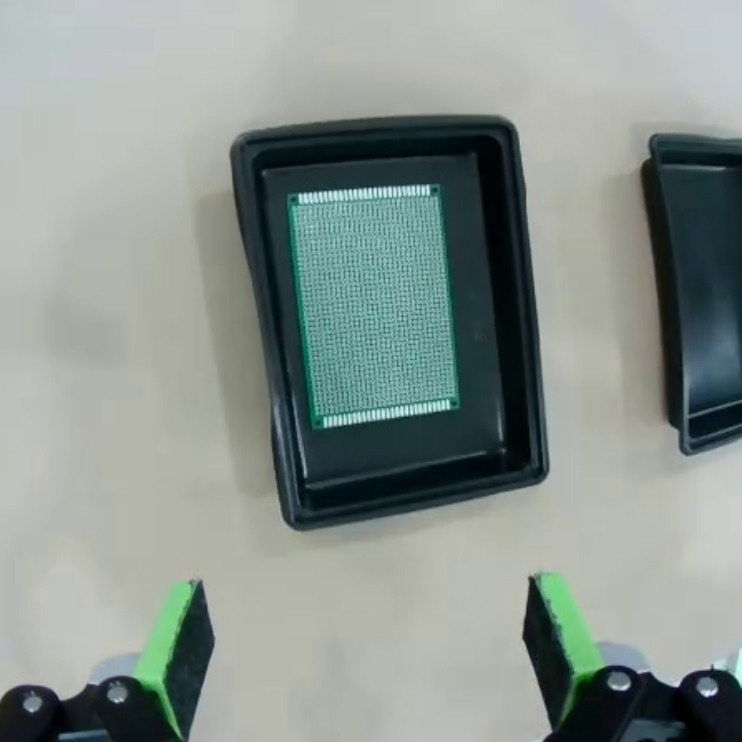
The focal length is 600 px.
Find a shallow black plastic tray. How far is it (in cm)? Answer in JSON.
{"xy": [361, 472], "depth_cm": 31.3}
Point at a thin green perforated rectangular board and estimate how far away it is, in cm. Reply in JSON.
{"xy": [372, 278], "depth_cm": 29.7}
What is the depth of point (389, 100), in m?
0.285
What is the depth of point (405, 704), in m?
0.346
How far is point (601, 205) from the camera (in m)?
0.317
